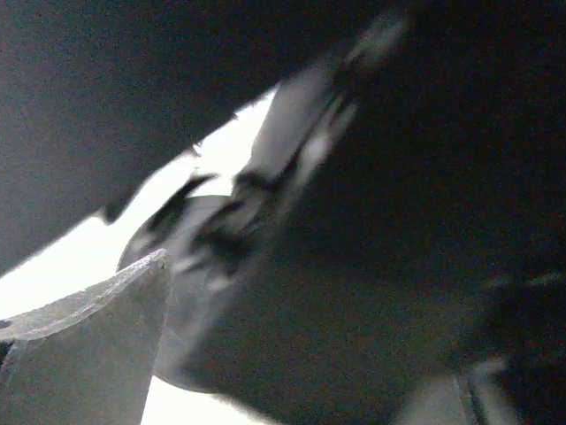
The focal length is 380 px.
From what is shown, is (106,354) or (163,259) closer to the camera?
(106,354)

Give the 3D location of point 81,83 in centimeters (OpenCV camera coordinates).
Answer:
(-12.4, -8.0, 23.4)

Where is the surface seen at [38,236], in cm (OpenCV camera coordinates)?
(-14.2, 1.4, 22.0)

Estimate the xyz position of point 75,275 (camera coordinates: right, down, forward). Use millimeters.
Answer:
(-121, 37, 220)

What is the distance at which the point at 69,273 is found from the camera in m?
0.219

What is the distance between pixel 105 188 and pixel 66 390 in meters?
0.174

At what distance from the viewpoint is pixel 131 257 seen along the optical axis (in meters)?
0.226

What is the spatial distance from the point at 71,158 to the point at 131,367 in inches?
6.56

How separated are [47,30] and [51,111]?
2.04 inches

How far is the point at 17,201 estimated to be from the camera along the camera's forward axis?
8.70 inches

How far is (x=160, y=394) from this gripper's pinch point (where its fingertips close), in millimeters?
128

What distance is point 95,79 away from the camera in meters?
0.236

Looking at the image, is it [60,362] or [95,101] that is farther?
[95,101]

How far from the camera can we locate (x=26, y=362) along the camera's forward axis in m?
0.063

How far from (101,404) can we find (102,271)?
147 mm

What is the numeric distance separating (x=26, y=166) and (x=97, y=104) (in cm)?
5.6

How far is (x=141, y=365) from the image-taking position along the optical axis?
115 millimetres

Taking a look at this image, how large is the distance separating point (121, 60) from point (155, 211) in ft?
0.322

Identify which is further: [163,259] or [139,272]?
[163,259]

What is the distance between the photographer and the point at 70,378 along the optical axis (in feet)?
0.252

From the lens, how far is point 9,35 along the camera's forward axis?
23.0cm

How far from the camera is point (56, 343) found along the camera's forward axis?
0.234 ft

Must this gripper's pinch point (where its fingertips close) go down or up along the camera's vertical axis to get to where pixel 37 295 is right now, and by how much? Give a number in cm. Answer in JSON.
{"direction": "down", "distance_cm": 2.9}

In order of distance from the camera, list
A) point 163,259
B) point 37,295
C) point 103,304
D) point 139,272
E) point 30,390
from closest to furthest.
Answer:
point 30,390 < point 103,304 < point 139,272 < point 163,259 < point 37,295

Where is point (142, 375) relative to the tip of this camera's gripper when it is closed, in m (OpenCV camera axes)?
(-0.037, 0.032, -0.032)

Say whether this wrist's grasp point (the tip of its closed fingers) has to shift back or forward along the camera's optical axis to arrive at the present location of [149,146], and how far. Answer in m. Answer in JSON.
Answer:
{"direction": "forward", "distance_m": 0.088}

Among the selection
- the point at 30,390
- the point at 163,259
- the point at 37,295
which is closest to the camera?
the point at 30,390
